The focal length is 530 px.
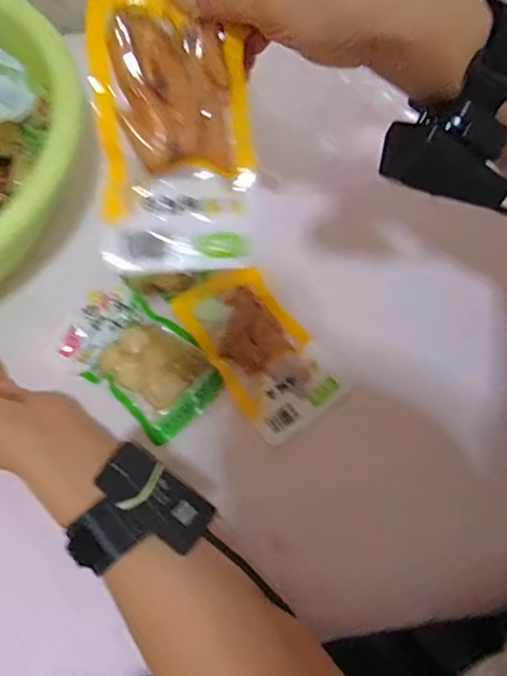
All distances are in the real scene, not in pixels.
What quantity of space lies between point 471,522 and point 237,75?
0.336 meters

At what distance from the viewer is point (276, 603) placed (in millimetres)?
330

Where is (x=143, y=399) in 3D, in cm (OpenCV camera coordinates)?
(-8.1, 4.6, 39.3)

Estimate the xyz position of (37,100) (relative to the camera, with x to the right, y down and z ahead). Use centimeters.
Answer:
(-16.2, -17.8, 39.7)

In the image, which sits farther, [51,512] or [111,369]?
[111,369]

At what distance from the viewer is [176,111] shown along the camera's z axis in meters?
0.266

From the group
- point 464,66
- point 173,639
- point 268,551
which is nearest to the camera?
point 464,66

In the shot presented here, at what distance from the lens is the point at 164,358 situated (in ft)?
1.311

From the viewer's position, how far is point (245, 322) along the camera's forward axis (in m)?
0.426

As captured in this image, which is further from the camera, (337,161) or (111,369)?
(337,161)

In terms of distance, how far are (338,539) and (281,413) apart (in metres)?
0.098

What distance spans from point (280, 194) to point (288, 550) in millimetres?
300

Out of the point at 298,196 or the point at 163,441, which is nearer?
the point at 163,441

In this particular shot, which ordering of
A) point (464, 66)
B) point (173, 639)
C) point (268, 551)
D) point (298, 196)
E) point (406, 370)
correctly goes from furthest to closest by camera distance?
point (298, 196) > point (406, 370) > point (268, 551) > point (173, 639) > point (464, 66)

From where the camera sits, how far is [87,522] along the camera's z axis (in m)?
0.319

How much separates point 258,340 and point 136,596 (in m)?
0.200

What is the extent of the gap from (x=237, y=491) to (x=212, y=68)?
268mm

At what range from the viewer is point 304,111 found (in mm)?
489

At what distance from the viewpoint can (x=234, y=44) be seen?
271 mm

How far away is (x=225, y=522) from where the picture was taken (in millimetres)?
370

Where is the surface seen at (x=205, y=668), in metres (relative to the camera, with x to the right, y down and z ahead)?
(-0.027, 0.188, 0.302)

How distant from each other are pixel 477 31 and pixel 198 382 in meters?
0.277

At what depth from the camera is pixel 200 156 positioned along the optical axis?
0.906 feet
